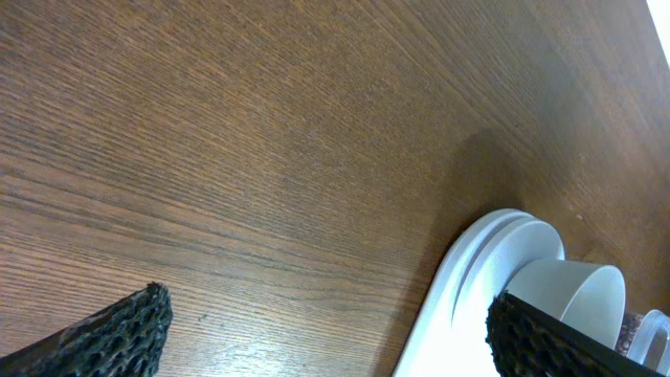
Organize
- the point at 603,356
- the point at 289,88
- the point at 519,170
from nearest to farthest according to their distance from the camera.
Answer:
1. the point at 603,356
2. the point at 289,88
3. the point at 519,170

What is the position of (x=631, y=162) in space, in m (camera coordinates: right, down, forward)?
(0.398, -0.035, 0.452)

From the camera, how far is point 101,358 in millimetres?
68

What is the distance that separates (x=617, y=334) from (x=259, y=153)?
0.319 metres

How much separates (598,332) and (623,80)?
0.975 ft

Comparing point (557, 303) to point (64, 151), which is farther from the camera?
point (557, 303)

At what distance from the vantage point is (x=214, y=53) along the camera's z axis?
158 mm

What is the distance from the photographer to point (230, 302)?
7.29 inches

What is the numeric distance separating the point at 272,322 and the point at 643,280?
0.672m

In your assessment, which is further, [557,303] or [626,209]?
[626,209]

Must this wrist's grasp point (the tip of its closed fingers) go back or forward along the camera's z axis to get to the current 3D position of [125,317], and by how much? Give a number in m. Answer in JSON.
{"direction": "back", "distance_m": 0.020}

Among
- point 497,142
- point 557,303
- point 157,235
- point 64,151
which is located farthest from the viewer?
point 497,142

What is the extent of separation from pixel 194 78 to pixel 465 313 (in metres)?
0.229

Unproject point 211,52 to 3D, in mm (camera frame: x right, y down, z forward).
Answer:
(-58, -63, 158)

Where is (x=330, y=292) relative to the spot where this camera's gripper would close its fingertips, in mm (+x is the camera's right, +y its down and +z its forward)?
(-3, 33, 125)

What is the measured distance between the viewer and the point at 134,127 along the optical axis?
147 millimetres

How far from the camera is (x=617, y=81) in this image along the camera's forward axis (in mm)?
386

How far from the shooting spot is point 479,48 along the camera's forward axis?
25.4 centimetres

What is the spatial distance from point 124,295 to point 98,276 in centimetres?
1.4

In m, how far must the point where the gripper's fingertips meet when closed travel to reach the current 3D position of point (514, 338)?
0.047

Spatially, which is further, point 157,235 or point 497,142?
point 497,142

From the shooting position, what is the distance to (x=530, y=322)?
3.12 inches

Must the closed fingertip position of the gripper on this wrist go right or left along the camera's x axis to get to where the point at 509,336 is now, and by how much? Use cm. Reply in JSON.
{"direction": "right", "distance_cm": 4.7}

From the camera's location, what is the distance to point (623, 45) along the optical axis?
1.242ft

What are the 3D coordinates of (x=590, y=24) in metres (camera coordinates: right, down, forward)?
(0.253, -0.163, 0.334)

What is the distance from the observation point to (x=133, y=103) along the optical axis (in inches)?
5.70

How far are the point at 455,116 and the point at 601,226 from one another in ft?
1.083
